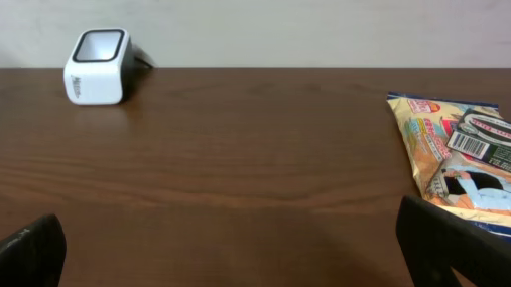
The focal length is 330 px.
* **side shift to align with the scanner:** left: 18.2 cm
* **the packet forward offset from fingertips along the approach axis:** 15.8 cm
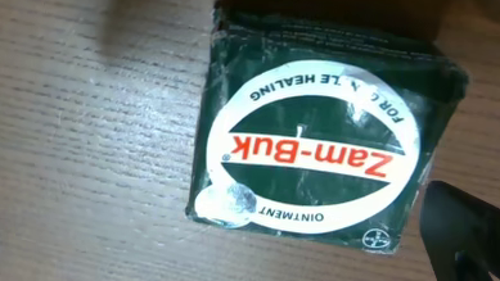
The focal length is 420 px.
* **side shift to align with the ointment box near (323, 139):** right: 3.3 cm
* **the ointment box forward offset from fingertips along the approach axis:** 2.1 cm
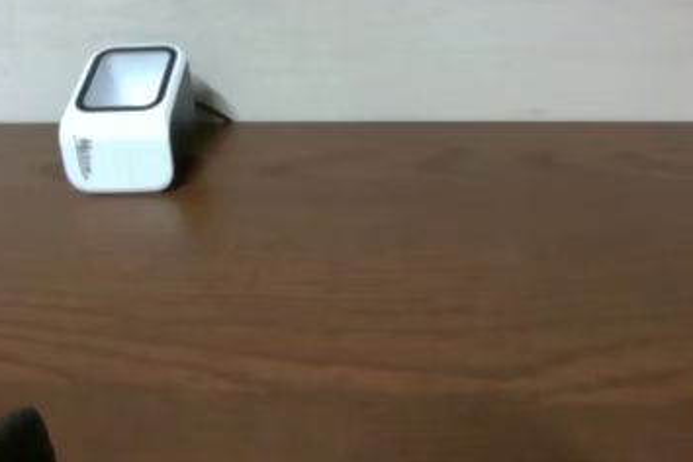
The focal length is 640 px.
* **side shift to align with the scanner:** left: 17.8 cm
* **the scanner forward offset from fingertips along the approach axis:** 39.5 cm
